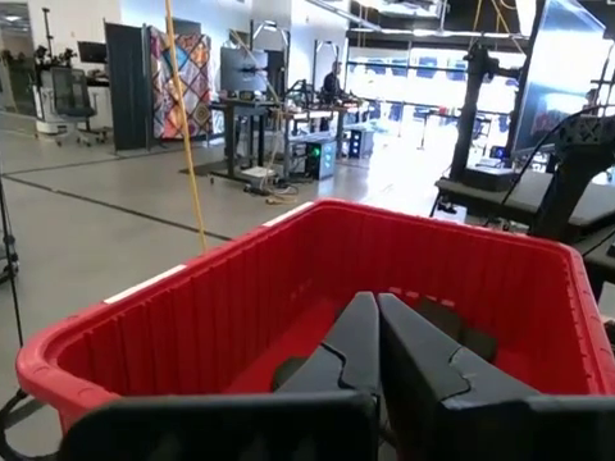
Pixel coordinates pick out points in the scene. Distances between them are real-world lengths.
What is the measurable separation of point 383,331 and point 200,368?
438mm

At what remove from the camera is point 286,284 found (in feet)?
2.097

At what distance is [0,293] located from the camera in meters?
2.283

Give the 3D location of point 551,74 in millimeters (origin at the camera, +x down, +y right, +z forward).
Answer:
(-435, 682, 1107)

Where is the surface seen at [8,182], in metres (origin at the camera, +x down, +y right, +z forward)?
(-0.445, -2.769, 4.032)

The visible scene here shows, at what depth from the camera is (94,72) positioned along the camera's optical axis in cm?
553.1

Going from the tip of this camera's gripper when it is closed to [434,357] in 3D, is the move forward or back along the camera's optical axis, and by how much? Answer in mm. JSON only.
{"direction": "back", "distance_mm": 41}

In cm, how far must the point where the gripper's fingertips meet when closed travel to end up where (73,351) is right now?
31.4

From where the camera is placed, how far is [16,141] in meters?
5.595

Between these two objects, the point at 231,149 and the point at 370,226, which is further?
the point at 231,149

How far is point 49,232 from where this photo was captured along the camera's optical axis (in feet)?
9.937

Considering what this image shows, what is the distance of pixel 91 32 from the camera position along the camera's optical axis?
542.2 centimetres

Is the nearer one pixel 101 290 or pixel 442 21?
pixel 101 290

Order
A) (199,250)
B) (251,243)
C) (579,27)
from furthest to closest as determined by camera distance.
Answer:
(199,250), (579,27), (251,243)

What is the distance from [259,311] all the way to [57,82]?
604.5 centimetres

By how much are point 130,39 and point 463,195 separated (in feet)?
16.552

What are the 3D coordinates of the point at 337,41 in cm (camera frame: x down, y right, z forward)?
(-249.3, 40.5, 546.4)

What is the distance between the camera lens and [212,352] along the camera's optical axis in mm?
495

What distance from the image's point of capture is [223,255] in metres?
0.487

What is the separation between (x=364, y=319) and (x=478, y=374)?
0.028 m

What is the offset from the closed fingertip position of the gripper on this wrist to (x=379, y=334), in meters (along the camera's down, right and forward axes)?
(0.001, -0.004, -0.027)

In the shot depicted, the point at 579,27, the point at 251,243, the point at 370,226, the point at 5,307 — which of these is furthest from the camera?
the point at 5,307

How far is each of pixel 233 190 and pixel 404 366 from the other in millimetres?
4247

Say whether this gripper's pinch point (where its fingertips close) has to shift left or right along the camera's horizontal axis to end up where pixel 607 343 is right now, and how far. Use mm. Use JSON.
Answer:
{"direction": "right", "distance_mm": 264}

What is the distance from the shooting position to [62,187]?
398.1cm

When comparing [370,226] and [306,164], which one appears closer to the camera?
[370,226]

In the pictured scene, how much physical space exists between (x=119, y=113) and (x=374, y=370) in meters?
5.828
